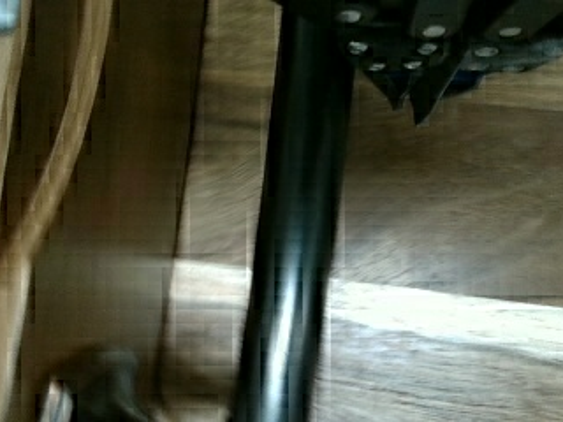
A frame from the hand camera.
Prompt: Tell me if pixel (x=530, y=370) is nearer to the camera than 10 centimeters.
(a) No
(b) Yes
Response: a

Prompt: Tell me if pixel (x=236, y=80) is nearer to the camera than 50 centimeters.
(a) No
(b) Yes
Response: b

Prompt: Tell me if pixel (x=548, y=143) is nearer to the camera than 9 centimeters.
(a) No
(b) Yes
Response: a

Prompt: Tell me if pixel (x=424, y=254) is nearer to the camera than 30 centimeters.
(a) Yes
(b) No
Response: a

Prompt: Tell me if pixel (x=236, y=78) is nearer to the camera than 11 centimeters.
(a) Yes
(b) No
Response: b

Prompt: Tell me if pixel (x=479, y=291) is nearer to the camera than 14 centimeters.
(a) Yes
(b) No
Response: b

